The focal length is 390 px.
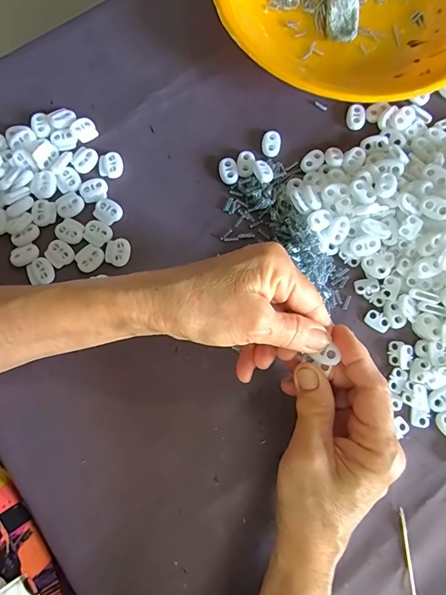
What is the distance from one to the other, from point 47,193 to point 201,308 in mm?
191

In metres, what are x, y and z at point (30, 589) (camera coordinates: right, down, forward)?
(-0.103, 0.157, 0.208)

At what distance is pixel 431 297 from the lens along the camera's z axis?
28.7cm

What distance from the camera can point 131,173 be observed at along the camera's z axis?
32.7 cm

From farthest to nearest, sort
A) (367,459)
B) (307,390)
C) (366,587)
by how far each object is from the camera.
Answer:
(366,587) > (307,390) > (367,459)

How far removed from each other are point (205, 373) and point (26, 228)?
18.0 cm

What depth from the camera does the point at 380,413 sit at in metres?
0.21

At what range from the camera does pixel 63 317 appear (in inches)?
8.72

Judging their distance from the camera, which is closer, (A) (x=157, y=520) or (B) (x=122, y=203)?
(A) (x=157, y=520)

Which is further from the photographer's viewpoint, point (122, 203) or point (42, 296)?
point (122, 203)

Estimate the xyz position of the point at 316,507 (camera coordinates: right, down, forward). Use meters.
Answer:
(0.050, 0.114, 0.210)

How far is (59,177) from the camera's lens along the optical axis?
1.034 ft

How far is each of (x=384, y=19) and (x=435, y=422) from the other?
0.35 m

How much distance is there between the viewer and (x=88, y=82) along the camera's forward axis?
34.3 cm

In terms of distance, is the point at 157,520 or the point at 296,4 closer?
the point at 157,520

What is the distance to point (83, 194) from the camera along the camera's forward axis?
0.32 m

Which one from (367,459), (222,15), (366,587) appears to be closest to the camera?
(367,459)

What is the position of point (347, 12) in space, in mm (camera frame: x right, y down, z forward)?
(110, -252, 343)

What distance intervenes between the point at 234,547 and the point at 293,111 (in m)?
0.34

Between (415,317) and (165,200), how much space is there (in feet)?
0.71

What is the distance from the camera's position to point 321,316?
0.23 m

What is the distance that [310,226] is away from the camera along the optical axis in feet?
0.97

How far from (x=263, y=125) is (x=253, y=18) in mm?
93
